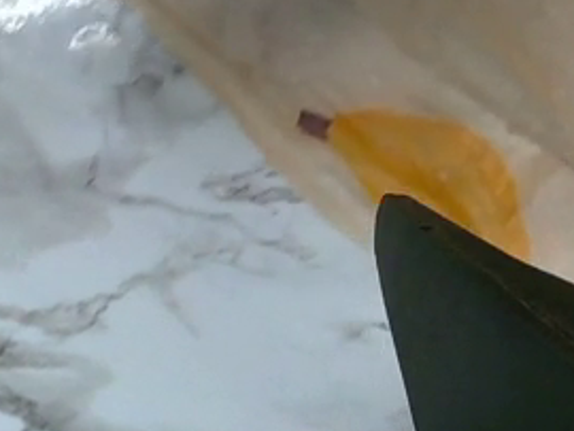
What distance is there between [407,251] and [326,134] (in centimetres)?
6.4

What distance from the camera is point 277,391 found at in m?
0.26

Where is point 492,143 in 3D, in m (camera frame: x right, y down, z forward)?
(0.044, -0.016, 0.189)

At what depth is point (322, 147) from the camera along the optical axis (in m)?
0.20

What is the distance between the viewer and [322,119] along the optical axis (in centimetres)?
19.2

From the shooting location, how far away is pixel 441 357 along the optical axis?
0.12m

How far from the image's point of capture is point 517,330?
95 mm

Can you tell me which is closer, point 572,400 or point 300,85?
point 572,400

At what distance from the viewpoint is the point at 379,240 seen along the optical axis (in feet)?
0.51

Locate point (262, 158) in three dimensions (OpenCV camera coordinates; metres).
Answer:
(-0.006, -0.014, 0.202)

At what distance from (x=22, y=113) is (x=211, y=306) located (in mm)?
76

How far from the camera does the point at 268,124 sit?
0.641 feet

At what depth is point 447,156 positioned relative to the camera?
19.2 centimetres

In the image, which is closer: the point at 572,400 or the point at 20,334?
the point at 572,400

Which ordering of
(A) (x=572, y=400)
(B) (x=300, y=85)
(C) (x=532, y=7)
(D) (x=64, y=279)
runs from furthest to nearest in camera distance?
(D) (x=64, y=279) → (B) (x=300, y=85) → (C) (x=532, y=7) → (A) (x=572, y=400)

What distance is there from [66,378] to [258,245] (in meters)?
0.09

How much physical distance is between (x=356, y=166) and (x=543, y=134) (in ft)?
0.13

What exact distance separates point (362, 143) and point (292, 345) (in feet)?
0.24

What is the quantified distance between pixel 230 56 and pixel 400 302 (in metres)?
0.07

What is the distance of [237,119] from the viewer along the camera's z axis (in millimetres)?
196

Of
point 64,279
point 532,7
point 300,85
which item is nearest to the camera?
point 532,7

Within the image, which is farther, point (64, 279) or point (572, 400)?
point (64, 279)

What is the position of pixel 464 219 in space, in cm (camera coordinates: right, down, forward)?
(4.0, 0.0, 20.1)
